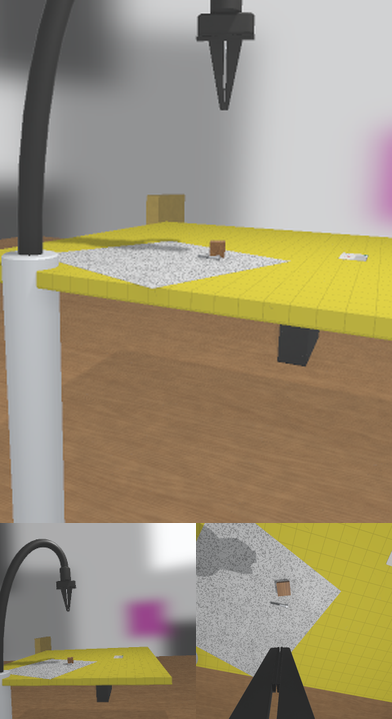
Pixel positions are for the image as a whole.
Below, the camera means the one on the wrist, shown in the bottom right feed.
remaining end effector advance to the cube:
25 cm
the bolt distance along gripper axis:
27 cm
